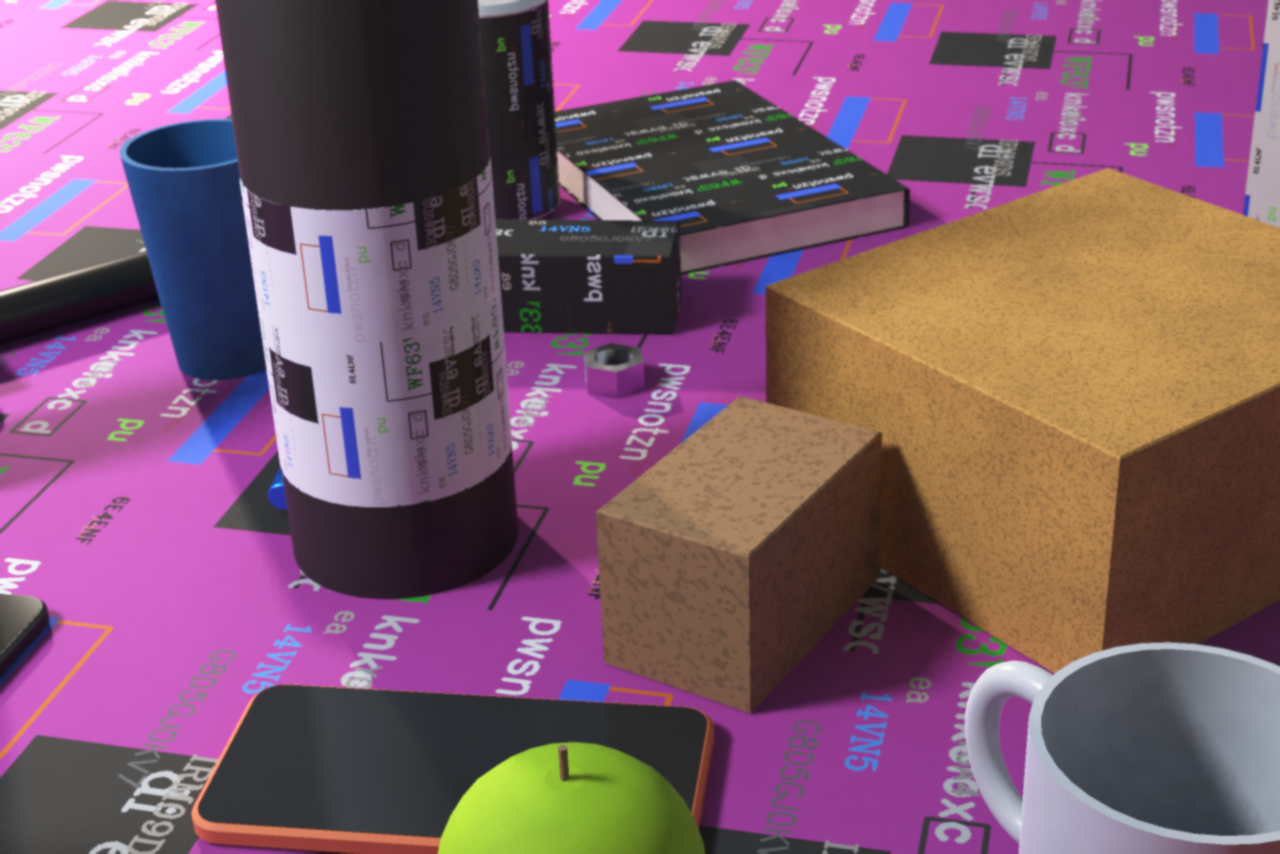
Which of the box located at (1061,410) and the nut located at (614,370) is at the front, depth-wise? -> Should be the box.
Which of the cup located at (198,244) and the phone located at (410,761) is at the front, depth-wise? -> Should be the phone.
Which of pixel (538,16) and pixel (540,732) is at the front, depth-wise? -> Should be pixel (540,732).
